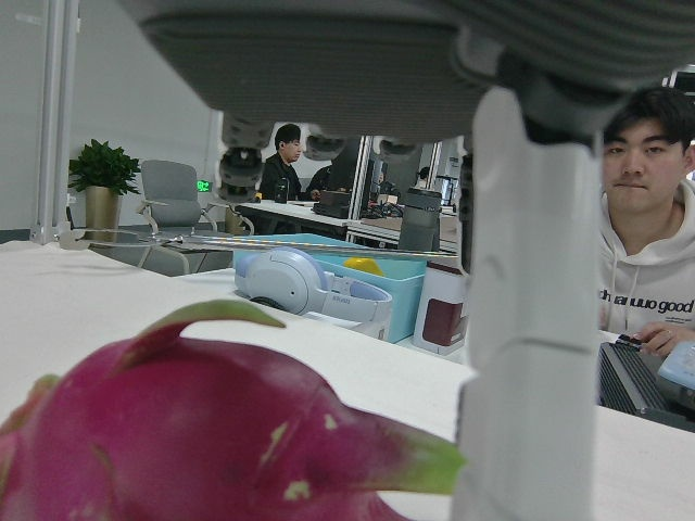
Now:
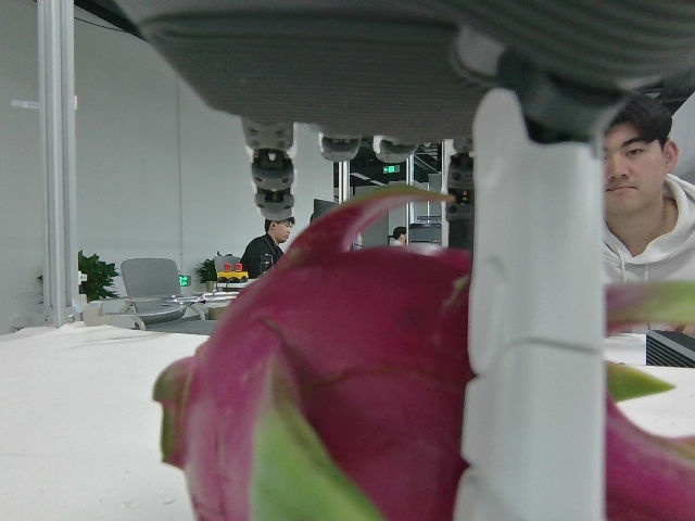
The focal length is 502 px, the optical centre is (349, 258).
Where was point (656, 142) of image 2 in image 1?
[679, 144]
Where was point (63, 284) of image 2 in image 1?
[52, 200]
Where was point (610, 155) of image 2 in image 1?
[629, 149]
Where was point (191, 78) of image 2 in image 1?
on the gripper
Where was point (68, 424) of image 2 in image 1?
[3, 368]
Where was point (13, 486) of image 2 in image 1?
out of view
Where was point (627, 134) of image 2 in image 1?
[650, 130]
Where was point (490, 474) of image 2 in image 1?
out of view
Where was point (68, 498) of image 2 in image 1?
out of view
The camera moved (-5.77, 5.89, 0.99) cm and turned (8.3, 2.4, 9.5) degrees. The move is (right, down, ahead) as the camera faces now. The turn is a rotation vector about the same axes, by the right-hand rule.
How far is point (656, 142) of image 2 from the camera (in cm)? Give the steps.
Same point in image 1: (679, 144)
Lens distortion: small
Without the rotation = (679, 144) rotated by (-8.3, -2.4, -9.5) degrees = (625, 172)
Parallax in x = 625 - 656 = -31 px
Pixels from centre = 625 - 349 = 276 px
Depth = (focal length * move right - pixels from centre * move ahead) / parallax = (502 * (-5.77) - 276 * 0.99) / (-31) = (-2896.54 - 273.24) / (-31) = -3169.78 / (-31) = 102.3 cm
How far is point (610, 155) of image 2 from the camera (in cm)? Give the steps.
Same point in image 1: (629, 149)
Lens distortion: small
Without the rotation = (629, 149) rotated by (-8.3, -2.4, -9.5) degrees = (580, 184)
Parallax in x = 580 - 610 = -30 px
Pixels from centre = 580 - 349 = 231 px
Depth = (focal length * move right - pixels from centre * move ahead) / parallax = (502 * (-5.77) - 231 * 0.99) / (-30) = (-2896.54 - 228.69) / (-30) = -3125.23 / (-30) = 104.2 cm
